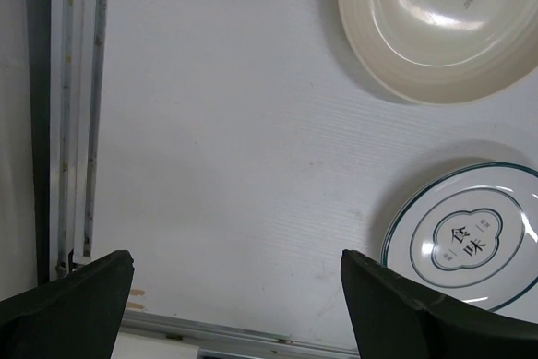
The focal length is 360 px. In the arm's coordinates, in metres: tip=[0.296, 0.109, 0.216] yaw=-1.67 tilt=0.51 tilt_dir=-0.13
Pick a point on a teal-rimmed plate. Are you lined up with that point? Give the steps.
Teal-rimmed plate: pixel (463, 238)
Where the gripper would land: (238, 154)
Offset right in the image ≈ 0.230 m
Offset up in the image ≈ -0.088 m
Image right, in the arm's axes = (cos(yaw), sin(yaw)) = (cos(-1.67), sin(-1.67)) = (-0.099, -0.995)
Image up, in the arm's axes = (-sin(yaw), cos(yaw)) = (0.995, -0.099)
Move = offset right × image right + offset up × image up = 0.230 × (-0.099, -0.995) + (-0.088) × (0.995, -0.099) = (-0.110, -0.220) m
Target = tip + move = (0.296, 0.109) + (-0.110, -0.220) = (0.186, -0.111) m
Length of the move = √((-0.110)² + (-0.220)²) = 0.246 m
Lined up (within 0.02 m)? 0.246 ≥ 0.02, so no
